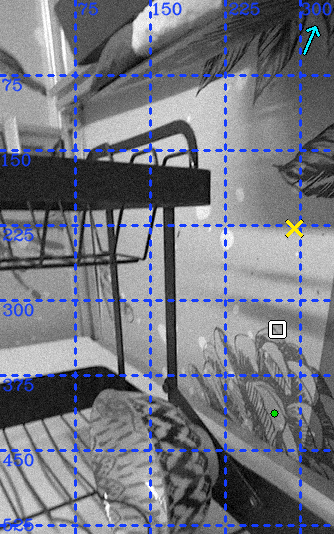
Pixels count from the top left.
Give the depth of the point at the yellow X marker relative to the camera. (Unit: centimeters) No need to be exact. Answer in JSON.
{"estimate_cm": 40}

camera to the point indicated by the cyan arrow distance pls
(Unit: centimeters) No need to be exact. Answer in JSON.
{"estimate_cm": 38}

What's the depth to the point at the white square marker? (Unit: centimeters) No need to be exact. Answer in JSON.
{"estimate_cm": 41}

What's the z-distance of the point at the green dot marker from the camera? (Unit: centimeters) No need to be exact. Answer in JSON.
{"estimate_cm": 41}

